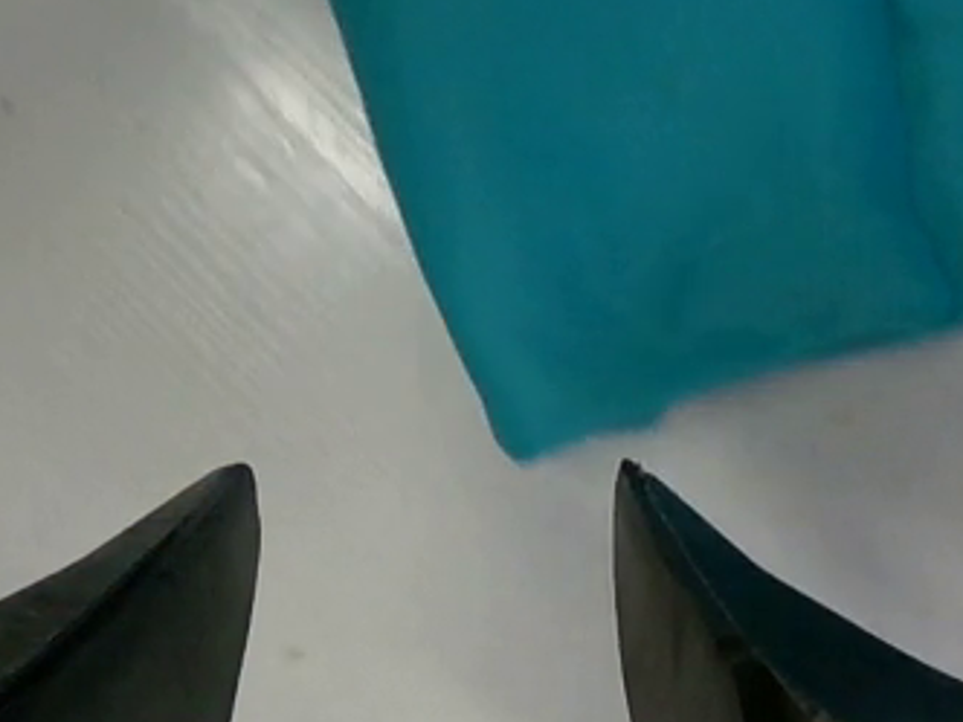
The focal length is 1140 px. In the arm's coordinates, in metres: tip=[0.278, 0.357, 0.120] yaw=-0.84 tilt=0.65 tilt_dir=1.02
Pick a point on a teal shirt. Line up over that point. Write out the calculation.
Teal shirt: at (680, 50)
Spot straight below the gripper: (546, 336)
Error right in the image ≈ 0.025 m
Error up in the image ≈ 0.058 m
Image right, in the arm's axes = (cos(yaw), sin(yaw)) = (cos(-0.84), sin(-0.84)) = (0.667, -0.745)
Image up, in the arm's axes = (-sin(yaw), cos(yaw)) = (0.745, 0.667)
Move = error right × image right + error up × image up = 0.025 × (0.667, -0.745) + 0.058 × (0.745, 0.667) = (0.060, 0.020) m
Goal = tip + move = (0.278, 0.357) + (0.060, 0.020) = (0.338, 0.377) m
Distance to move = √(0.060² + 0.020²) = 0.063 m
Already lined up (within 0.02 m)? 0.063 ≥ 0.02, so no
